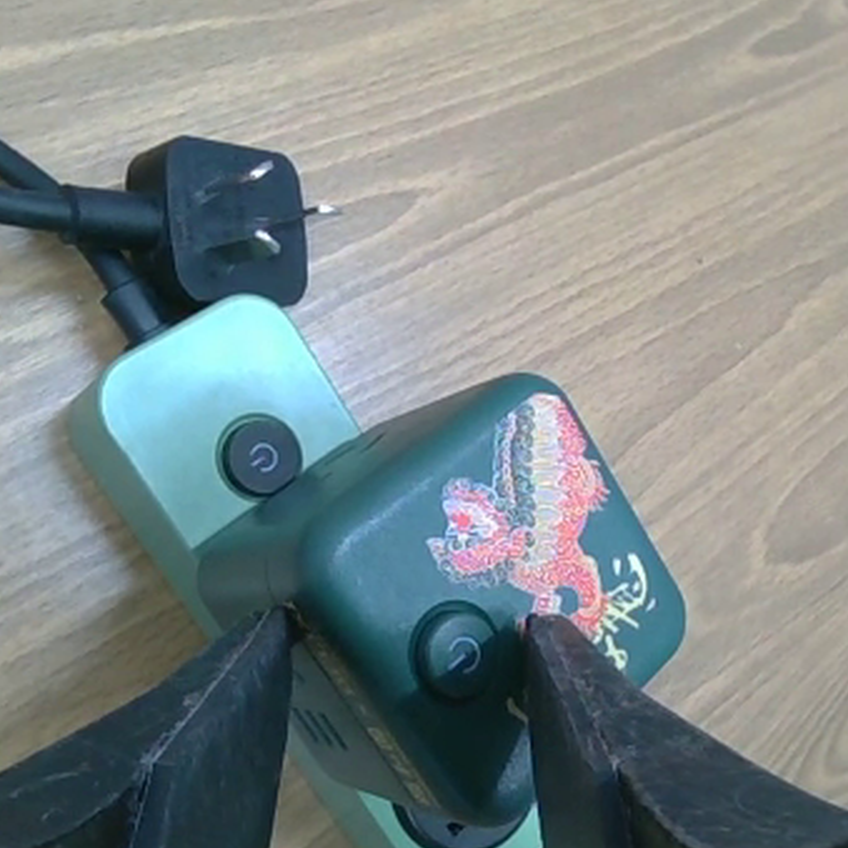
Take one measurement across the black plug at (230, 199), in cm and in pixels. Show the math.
True span ≈ 3.0 cm
Endpoints: (226, 143), (237, 292)
Apparent span = √((237 − 226)² + (292 − 143)²) = 149 px
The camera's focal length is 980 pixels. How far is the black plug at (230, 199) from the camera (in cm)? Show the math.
Distance = focal length × true span ÷ apparent span = 980 × 3.0 ÷ 149 = 19.7 cm
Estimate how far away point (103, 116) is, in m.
0.216
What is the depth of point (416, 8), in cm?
25.8
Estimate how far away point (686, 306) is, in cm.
29.5
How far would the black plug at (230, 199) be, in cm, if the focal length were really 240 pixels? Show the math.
Distance = focal length × true span ÷ apparent span = 240 × 3.0 ÷ 149 = 4.8 cm
